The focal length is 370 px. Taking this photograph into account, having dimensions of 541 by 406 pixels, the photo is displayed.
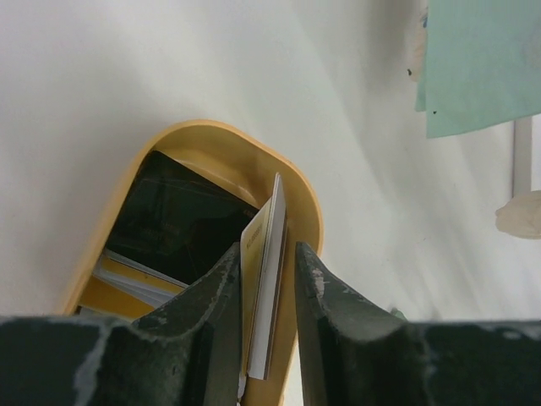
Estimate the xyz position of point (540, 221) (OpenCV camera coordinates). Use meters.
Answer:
(0.130, 0.009, 0.172)

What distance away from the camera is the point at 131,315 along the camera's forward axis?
15.9 centimetres

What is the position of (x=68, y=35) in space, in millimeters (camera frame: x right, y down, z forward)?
(-97, -81, 175)

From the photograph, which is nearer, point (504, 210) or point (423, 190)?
point (504, 210)

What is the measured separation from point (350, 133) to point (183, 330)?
236mm

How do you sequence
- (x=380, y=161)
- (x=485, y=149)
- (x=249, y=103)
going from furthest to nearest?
(x=485, y=149) > (x=380, y=161) > (x=249, y=103)

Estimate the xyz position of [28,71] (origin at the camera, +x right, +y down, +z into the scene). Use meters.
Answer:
(-0.109, -0.059, 0.164)

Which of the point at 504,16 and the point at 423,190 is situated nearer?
the point at 504,16

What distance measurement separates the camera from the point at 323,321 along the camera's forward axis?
0.236 feet

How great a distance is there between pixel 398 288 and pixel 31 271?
0.798ft

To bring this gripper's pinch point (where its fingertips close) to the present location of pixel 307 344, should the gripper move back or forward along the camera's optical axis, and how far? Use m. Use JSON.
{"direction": "back", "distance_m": 0.054}

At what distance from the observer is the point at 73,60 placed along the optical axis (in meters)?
0.175

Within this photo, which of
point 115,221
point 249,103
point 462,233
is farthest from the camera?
point 462,233

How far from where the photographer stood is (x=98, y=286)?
15.3 centimetres

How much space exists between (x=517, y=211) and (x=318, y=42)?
175 millimetres

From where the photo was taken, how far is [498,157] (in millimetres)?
406

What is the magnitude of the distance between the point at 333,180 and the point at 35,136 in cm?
17.9

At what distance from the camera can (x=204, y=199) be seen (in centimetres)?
18.4

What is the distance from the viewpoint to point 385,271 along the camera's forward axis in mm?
279

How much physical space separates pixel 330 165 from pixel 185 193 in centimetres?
11.9

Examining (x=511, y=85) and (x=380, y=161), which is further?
(x=380, y=161)

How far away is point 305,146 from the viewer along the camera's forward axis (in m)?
0.250

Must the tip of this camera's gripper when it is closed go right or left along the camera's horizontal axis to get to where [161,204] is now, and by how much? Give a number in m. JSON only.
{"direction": "left", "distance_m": 0.051}

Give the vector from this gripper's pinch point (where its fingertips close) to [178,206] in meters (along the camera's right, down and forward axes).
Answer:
(-0.044, -0.017, 0.026)

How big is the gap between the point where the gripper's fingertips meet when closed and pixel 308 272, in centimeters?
4.5

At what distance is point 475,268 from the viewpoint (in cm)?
35.1

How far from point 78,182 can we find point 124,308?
0.062 meters
